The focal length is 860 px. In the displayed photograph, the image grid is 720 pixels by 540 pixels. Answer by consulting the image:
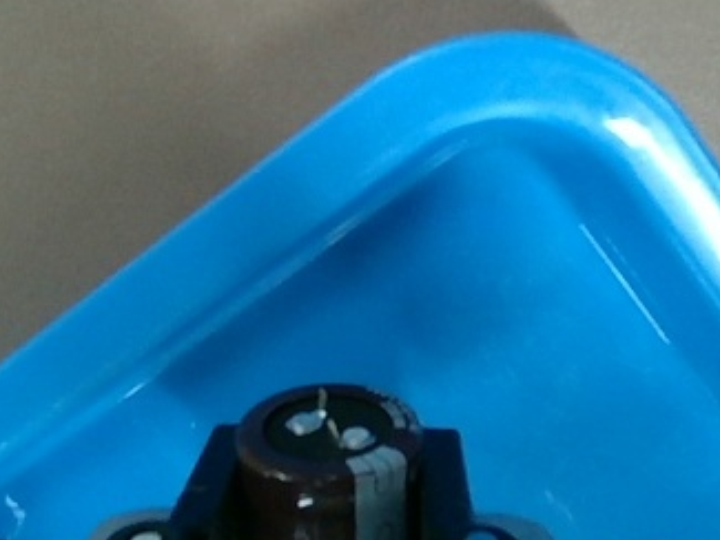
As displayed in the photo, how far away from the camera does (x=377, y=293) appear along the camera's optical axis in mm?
176

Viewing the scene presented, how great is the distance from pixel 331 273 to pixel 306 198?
0.123ft

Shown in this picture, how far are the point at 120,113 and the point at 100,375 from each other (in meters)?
0.051

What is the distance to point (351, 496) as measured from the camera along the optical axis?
0.424ft

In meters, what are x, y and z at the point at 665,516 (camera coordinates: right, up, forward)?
(0.067, -0.054, 0.193)

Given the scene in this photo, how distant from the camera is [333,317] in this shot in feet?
0.585

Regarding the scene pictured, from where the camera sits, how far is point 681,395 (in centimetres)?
18.2

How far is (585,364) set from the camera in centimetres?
18.1

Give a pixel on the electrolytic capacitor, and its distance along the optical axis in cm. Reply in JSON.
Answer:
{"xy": [324, 450], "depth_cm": 13.7}

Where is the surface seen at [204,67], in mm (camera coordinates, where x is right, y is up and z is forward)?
(-30, 39, 165)

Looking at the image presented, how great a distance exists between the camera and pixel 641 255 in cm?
16.3

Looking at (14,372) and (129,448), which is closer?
(14,372)

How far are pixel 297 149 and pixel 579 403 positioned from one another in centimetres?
8.8

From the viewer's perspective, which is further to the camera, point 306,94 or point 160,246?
point 306,94

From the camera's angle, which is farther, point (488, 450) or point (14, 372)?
point (488, 450)

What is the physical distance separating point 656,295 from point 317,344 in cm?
6.9

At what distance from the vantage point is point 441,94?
0.433 ft

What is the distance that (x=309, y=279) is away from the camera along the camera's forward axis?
0.175 meters
